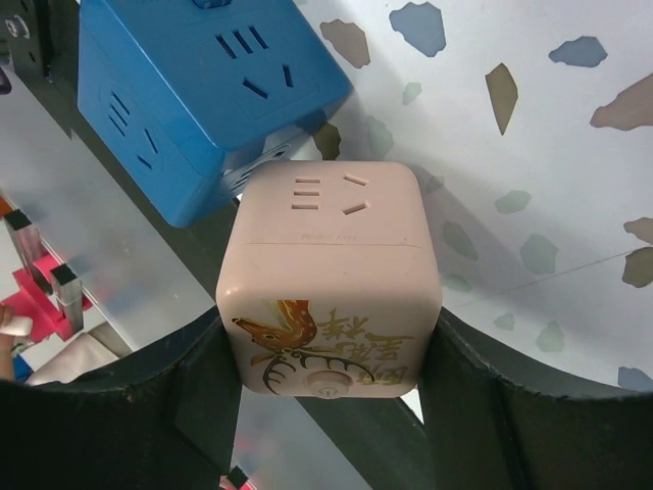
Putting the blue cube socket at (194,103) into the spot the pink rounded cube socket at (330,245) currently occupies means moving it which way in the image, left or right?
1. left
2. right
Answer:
2
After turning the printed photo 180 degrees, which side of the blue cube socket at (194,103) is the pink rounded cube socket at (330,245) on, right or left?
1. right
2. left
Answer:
2
